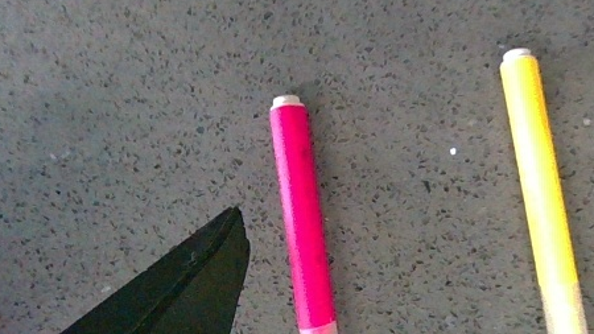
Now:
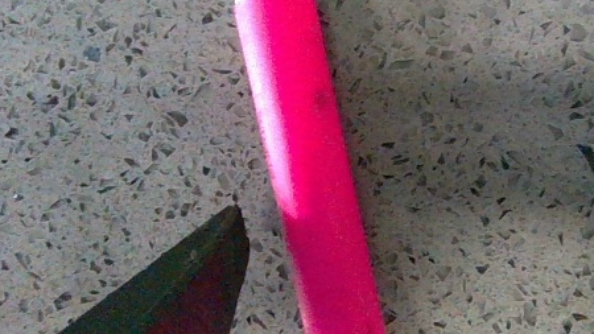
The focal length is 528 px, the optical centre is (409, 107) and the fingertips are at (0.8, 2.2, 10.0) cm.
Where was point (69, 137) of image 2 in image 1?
[184, 169]
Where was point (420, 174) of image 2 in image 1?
[349, 192]
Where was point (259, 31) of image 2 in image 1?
[280, 123]
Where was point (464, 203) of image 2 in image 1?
[368, 206]
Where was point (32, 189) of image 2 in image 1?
[164, 194]
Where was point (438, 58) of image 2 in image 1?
[360, 138]
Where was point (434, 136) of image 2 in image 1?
[356, 174]
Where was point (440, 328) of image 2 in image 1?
[354, 266]
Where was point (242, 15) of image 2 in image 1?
[272, 116]
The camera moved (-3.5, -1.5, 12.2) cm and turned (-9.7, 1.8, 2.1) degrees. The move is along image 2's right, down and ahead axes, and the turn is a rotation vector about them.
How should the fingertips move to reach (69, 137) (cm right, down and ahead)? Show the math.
In image 1: (184, 169)
Lens distortion: small
Without the rotation = (184, 169) rotated by (9.7, -1.8, -2.1) degrees = (167, 88)
Shift in x = 167 - 69 = 98 px
Pixels from centre = 167 - 409 = -242 px
Depth = (focal length · move right - pixels from centre · move ahead) / shift = (528 · (-3.5) - (-242) · 12.2) / 98 = (-1848 - (-2952.4)) / 98 = 1104.4 / 98 = 11.3 cm
Right of the camera = (x - centre x) · depth / focal length = (69 - 409) · 11.3 / 528 = -7.3 cm
Down from the camera = (y - centre y) · depth / focal length = (137 - 107) · 11.3 / 528 = 0.6 cm
Offset = (right, down, depth) - fingertips = (-7.3, 0.6, 11.3) - (0.8, 2.2, 10.0) = (-8.1, -1.6, 1.3) cm
Would the fingertips close on that exact spot? no
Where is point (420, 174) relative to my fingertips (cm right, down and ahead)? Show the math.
In image 1: (349, 192)
Lens distortion: small
Without the rotation = (349, 192) rotated by (9.7, -1.8, -2.1) degrees = (334, 104)
Shift in x = 334 - 420 = -86 px
Pixels from centre = 334 - 409 = -75 px
Depth = (focal length · move right - pixels from centre · move ahead) / shift = (528 · (-3.5) - (-75) · 12.2) / (-86) = (-1848 - (-915)) / (-86) = -933 / (-86) = 10.8 cm
Right of the camera = (x - centre x) · depth / focal length = (420 - 409) · 10.8 / 528 = 0.2 cm
Down from the camera = (y - centre y) · depth / focal length = (174 - 107) · 10.8 / 528 = 1.4 cm
Offset = (right, down, depth) - fingertips = (0.2, 1.4, 10.8) - (0.8, 2.2, 10.0) = (-0.6, -0.8, 0.8) cm
Would the fingertips close on that exact spot? maybe
